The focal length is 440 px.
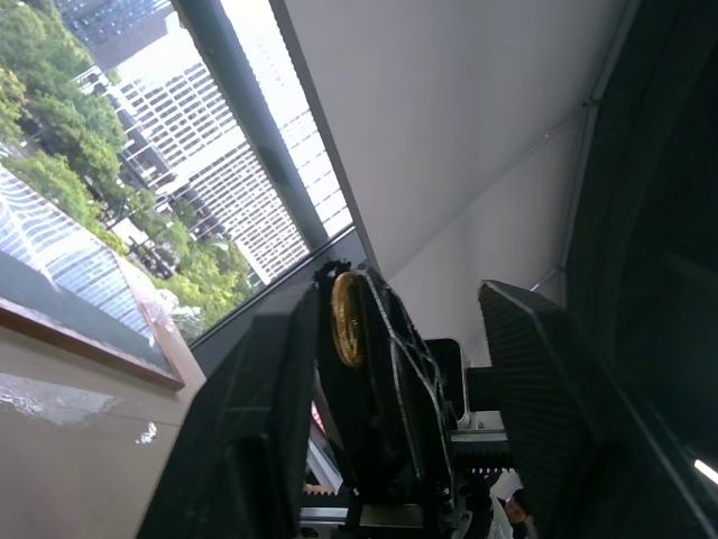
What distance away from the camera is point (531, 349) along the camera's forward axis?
7.7 cm

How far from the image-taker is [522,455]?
0.08 m

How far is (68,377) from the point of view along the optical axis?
373mm

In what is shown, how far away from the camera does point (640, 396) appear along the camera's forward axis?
6.7 cm

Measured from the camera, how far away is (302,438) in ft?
0.26

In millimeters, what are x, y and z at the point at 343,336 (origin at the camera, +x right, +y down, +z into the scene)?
(-4, 15, 100)

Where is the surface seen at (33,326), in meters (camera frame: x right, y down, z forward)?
(-0.270, 0.045, 0.359)

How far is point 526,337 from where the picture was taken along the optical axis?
7.9 cm

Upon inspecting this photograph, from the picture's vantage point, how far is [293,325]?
0.255ft

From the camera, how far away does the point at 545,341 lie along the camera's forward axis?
0.239 ft

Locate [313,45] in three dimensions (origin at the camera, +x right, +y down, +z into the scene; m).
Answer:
(-0.096, -0.463, 0.897)

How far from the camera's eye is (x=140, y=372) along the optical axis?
0.50m
